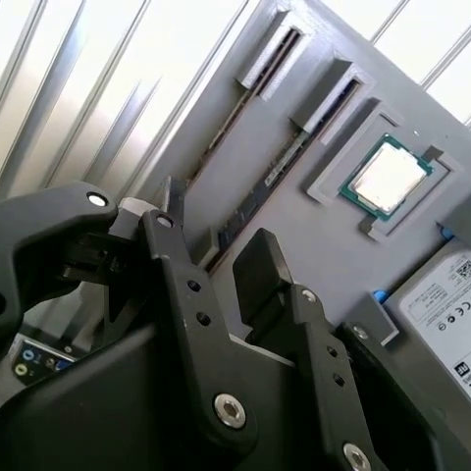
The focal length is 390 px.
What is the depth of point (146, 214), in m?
0.121
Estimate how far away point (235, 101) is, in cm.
19.8
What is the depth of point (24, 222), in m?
0.083
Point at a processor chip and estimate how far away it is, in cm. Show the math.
Location: (392, 172)
Edge pixels: (363, 206), (409, 151)
Size in pixels = √((409 − 363)² + (206 − 151)²) = 72 px
Physical size ≈ 3.6 cm
Distance = focal length × physical size ÷ size in pixels = 390 × 3.6 ÷ 72 = 19.5 cm
